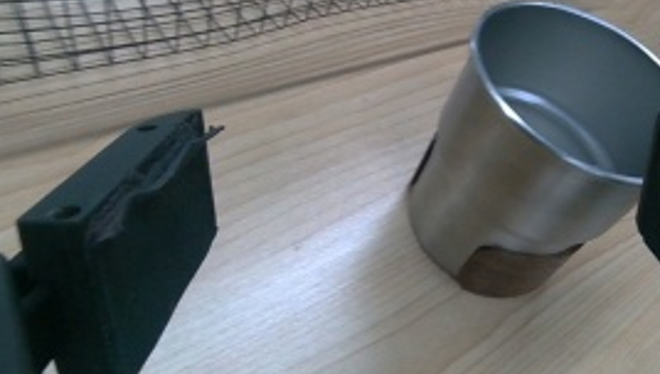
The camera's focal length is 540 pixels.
the camera and the spot at pixel 368,365 more than 80 mm apart? Write 1 for yes and 0 for no. Answer: 1
The spot at pixel 102,116 is how far from the camera? Use a full sentence. Answer: The camera is separated from the spot at pixel 102,116 by 217 mm.
the depth at the shiny round steel cup at 543,141? Use a full sentence. Answer: The z-distance from the camera to the shiny round steel cup at 543,141 is 134 mm.
